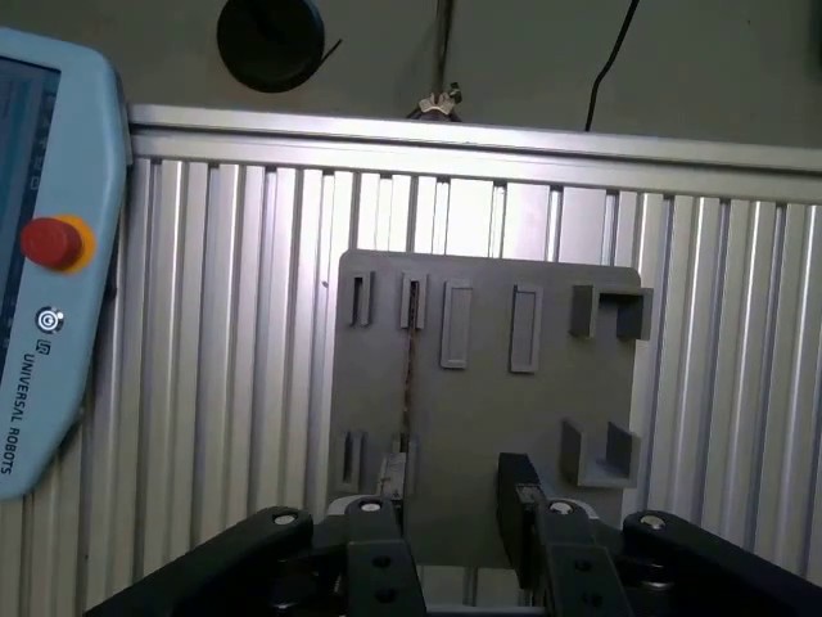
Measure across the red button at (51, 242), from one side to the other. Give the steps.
Real span ≈ 2.9 cm
Edges: (51, 219), (51, 268)
Apparent span = 268 − 219 = 49 px
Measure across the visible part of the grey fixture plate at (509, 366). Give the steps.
Real span ≈ 21.4 cm
Edges: (477, 565), (497, 260)
Apparent span = √((497 − 477)² + (565 − 260)²) = 306 px
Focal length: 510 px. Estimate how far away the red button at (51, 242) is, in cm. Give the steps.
Distance from the camera = focal length × real span / apparent span = 510 × 2.9 / 49 = 30.2 cm
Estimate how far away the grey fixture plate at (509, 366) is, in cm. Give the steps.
Distance from the camera = focal length × real span / apparent span = 510 × 21.4 / 306 = 35.7 cm
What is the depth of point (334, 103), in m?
1.131
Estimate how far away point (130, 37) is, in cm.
113.4
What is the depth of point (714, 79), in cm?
114.3
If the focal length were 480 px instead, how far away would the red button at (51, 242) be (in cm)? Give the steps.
Distance from the camera = focal length × real span / apparent span = 480 × 2.9 / 49 = 28.4 cm
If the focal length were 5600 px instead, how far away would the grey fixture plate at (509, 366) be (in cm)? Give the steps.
Distance from the camera = focal length × real span / apparent span = 5600 × 21.4 / 306 = 391.6 cm
